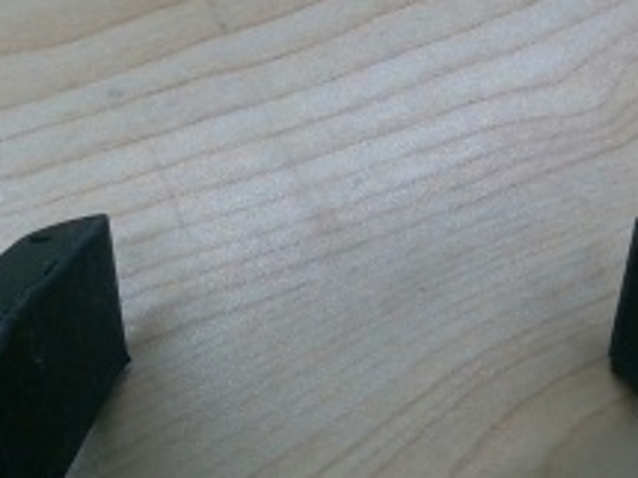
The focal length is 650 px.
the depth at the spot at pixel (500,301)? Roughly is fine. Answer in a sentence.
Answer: The z-distance from the camera to the spot at pixel (500,301) is 10 centimeters.
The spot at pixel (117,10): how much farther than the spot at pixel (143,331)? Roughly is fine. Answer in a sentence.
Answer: The spot at pixel (117,10) is farther from the camera than the spot at pixel (143,331) by 3 centimeters.
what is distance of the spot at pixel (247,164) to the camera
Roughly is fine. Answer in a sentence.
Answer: Looking through the camera, the spot at pixel (247,164) is about 12 centimeters away.
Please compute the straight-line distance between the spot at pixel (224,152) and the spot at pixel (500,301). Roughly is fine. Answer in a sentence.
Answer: The real-world distance between the spot at pixel (224,152) and the spot at pixel (500,301) is approximately 6 centimeters.
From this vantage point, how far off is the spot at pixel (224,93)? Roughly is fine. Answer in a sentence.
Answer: From the look of it, the spot at pixel (224,93) is 12 centimeters from the camera.
